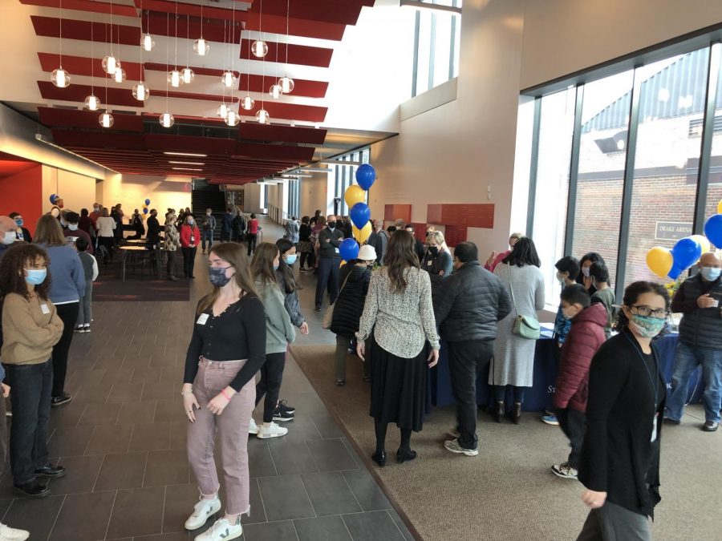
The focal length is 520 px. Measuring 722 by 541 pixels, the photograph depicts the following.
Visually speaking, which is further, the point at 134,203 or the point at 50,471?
the point at 134,203

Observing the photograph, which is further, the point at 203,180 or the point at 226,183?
the point at 203,180

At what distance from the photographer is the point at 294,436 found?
3932mm

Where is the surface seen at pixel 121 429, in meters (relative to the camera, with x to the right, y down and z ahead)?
(-1.82, 1.21, 3.93)

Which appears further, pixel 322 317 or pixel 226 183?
pixel 226 183

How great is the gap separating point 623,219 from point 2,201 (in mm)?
14680

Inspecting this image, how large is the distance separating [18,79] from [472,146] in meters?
8.98

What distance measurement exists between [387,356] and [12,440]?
2.20 m

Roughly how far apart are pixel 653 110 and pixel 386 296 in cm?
453

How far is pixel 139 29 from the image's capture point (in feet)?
33.3

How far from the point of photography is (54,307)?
3.00 metres

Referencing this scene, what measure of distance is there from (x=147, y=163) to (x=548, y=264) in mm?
14267

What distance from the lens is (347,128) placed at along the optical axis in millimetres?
12195

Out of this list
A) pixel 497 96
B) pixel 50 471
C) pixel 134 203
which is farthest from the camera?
pixel 134 203

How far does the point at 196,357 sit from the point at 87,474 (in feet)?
4.71

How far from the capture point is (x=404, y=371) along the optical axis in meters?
3.34

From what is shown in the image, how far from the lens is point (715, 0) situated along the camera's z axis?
4602 mm

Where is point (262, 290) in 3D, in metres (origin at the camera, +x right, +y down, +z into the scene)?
(-0.64, 0.13, 3.37)

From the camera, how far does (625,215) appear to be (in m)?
6.19

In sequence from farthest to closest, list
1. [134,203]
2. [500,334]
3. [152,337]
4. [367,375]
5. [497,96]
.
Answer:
[134,203], [497,96], [152,337], [367,375], [500,334]

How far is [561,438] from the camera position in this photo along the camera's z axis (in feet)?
13.4

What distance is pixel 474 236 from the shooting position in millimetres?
8812

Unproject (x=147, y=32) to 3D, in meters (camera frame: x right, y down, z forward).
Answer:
(-3.62, -4.03, 8.76)
